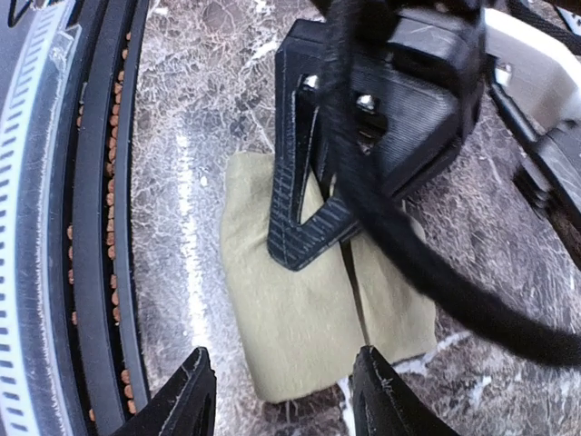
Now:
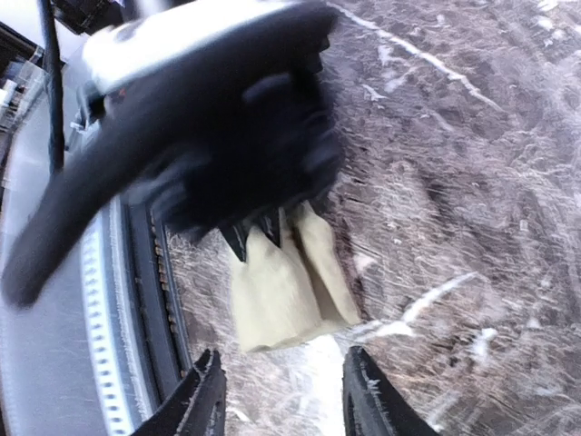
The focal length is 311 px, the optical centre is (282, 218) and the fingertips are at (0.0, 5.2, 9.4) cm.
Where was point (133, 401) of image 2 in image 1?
[47, 400]
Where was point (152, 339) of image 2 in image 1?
[79, 321]
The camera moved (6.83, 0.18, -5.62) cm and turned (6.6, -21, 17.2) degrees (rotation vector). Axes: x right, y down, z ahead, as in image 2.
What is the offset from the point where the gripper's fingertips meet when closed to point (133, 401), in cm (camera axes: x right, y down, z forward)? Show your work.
Same point in image 1: (47, 400)
Lens distortion: too large to triangulate
Estimated depth ≈ 20.0 cm
Right of the camera ≈ -11.9 cm
Down from the camera ≈ 14.7 cm
From the fingertips = (right, down, depth) − fingertips = (-11.9, 14.7, 20.0) − (0.0, 5.2, 9.4) = (-11.9, 9.5, 10.6) cm
Would closing now pinch that exact spot? no
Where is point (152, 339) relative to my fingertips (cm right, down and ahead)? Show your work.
Same point in image 1: (79, 321)
Lens distortion: large, but it has little effect on this depth
Without the rotation = (79, 321) rotated by (-6.6, 21, -17.2) degrees = (247, 381)
Disparity in x = 247 − 152 = 95 px
Pixels from centre = 247 − 282 = -35 px
Depth = (focal length × move right − pixels from centre × move ahead) ÷ disparity = (311 × 6.83 − (-35) × (-5.62)) ÷ 95 = (2124.13 − 196.7) ÷ 95 = 1927.43 ÷ 95 = 20.3 cm
Right of the camera ≈ -9.5 cm
Down from the camera ≈ 8.8 cm
From the fingertips = (right, down, depth) − fingertips = (-9.5, 8.8, 20.3) − (0.0, 5.2, 9.4) = (-9.5, 3.6, 10.9) cm
Would closing now pinch that exact spot? no
